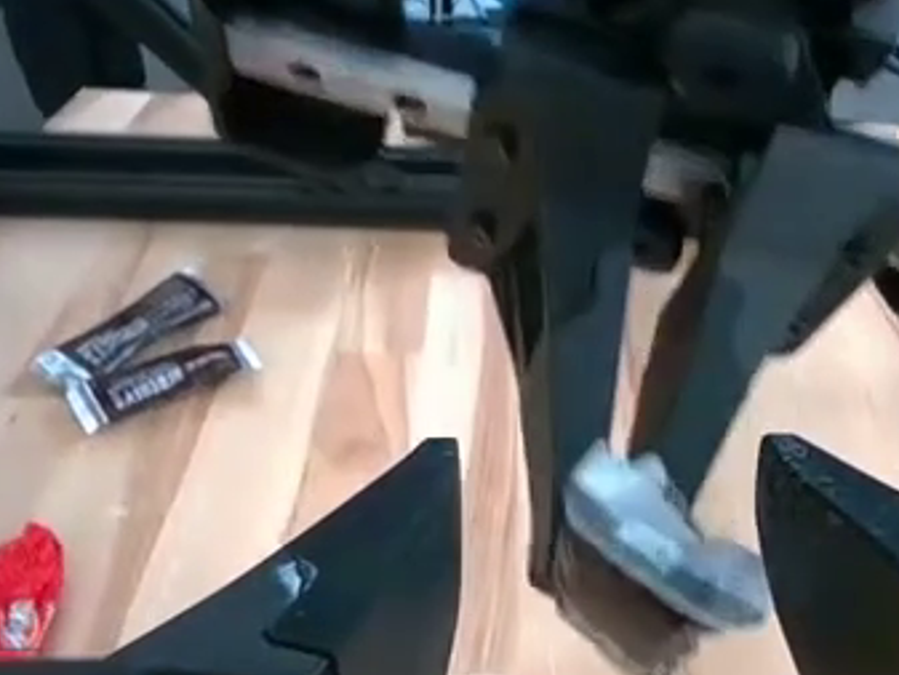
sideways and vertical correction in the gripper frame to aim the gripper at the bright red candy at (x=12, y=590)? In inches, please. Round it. 7 inches left, 5 inches down.
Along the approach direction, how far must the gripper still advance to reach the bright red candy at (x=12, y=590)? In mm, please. 129 millimeters.
